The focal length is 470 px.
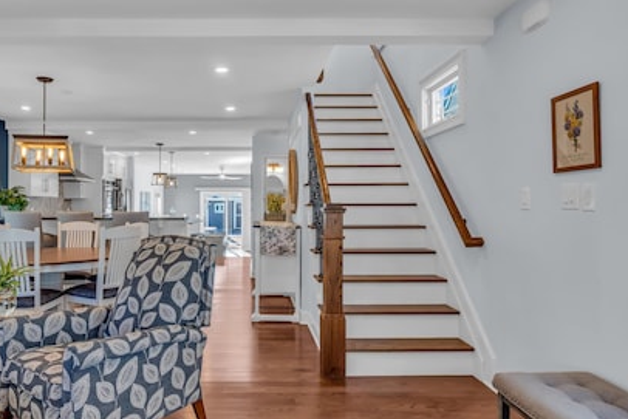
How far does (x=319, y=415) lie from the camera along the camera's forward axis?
109 inches

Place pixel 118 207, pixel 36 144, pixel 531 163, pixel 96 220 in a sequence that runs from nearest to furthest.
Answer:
pixel 531 163
pixel 36 144
pixel 96 220
pixel 118 207

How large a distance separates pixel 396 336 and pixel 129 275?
210 centimetres

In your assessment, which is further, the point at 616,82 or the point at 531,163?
the point at 531,163

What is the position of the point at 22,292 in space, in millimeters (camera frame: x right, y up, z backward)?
(-2283, -654, -3405)

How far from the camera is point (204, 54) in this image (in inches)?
154

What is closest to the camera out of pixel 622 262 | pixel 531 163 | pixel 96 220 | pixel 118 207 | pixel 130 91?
pixel 622 262

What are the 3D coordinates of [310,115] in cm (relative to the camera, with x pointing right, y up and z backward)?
(-6, 94, -468)

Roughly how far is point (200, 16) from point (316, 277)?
2.28 metres

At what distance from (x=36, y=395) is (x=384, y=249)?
2.95 m

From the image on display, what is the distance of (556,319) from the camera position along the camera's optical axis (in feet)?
8.98

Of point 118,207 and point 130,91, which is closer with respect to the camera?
point 130,91

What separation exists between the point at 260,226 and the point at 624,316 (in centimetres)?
351

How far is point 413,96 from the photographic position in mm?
4856

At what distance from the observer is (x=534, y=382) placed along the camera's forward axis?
2.17 m

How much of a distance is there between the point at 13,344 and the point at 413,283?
2892 mm

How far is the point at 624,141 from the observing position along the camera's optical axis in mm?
2281

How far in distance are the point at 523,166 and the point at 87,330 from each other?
2.76 m

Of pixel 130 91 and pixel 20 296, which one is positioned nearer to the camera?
pixel 20 296

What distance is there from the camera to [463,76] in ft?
12.3

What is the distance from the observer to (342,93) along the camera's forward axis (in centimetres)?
687

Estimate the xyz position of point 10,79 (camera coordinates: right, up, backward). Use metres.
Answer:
(-3.11, 1.33, -4.42)

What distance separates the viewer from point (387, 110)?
5.61 metres
